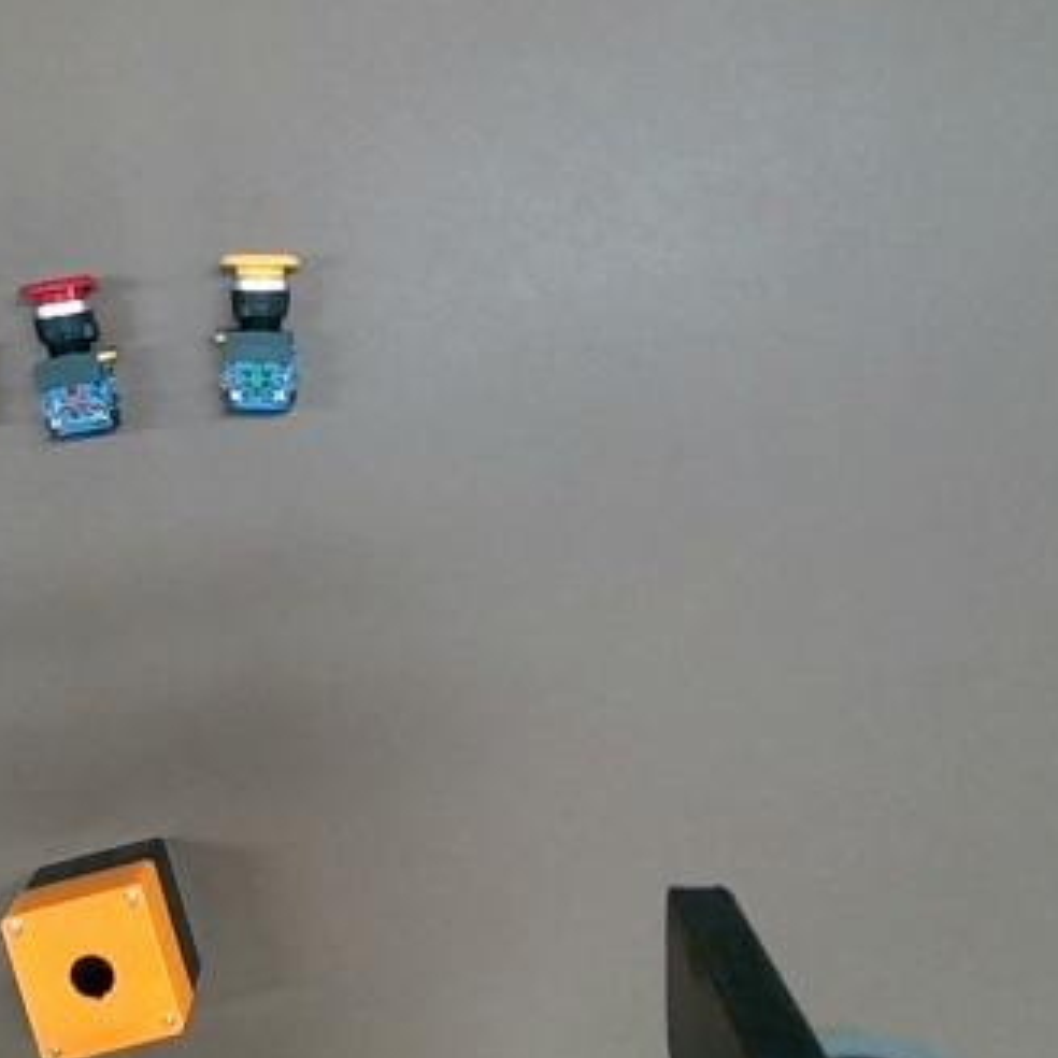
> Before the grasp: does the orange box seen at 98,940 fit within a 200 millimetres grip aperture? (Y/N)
Y
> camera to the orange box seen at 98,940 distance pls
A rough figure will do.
Close to 24 inches.
